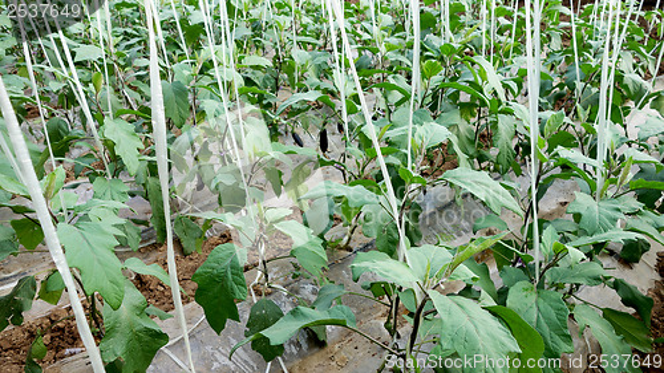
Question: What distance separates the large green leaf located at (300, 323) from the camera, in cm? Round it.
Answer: 104cm, roughly.

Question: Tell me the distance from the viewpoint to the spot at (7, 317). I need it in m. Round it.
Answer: About 1.17m from the camera.

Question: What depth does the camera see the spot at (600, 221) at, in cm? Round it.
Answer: It's roughly 121cm from the lens.

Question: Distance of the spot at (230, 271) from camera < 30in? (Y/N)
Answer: N

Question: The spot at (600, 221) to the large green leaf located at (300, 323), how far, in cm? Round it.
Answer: approx 62cm

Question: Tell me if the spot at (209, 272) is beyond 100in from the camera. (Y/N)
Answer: N

